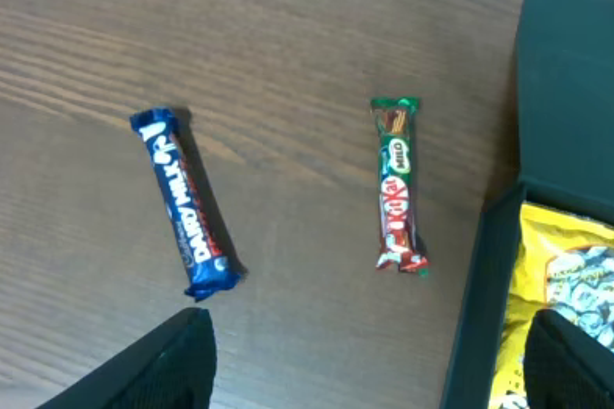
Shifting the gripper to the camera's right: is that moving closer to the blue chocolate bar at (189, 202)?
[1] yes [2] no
[2] no
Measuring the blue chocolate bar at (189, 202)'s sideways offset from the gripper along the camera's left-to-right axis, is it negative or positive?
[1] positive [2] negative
[2] negative
